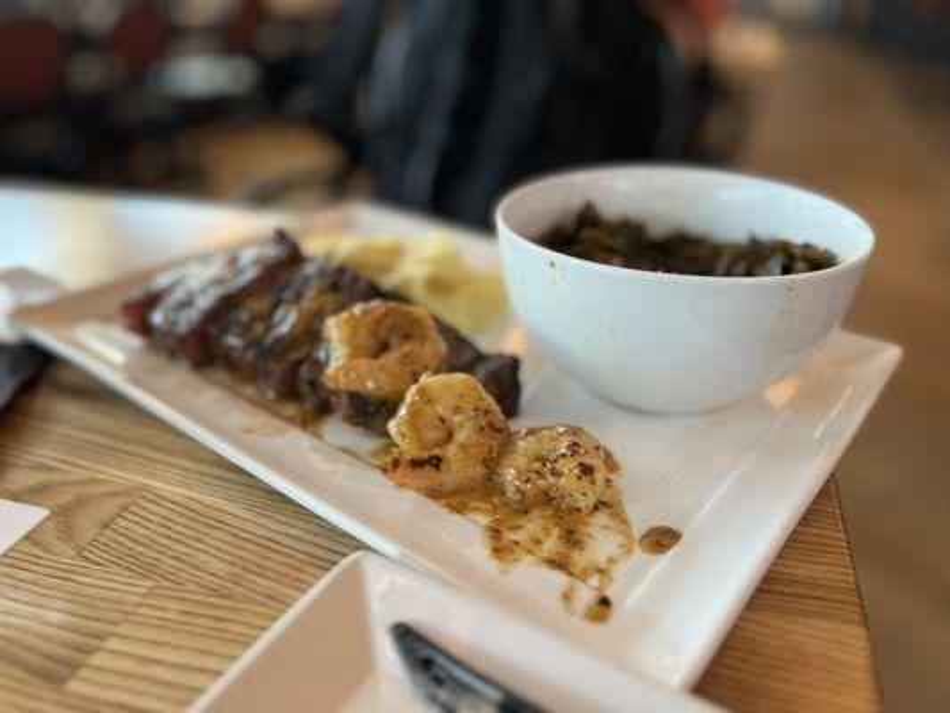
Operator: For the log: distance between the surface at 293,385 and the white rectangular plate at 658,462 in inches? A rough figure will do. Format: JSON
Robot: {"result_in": 6}
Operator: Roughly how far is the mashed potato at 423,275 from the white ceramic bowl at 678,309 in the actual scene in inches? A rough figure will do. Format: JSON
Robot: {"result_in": 6}
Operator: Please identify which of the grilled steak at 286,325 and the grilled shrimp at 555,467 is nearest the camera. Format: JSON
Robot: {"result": "grilled shrimp"}
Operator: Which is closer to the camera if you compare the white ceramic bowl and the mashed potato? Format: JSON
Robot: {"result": "white ceramic bowl"}
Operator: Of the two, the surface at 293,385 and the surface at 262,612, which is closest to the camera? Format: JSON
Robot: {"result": "surface at 262,612"}
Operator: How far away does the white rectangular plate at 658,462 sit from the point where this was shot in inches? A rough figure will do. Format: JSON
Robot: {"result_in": 17}
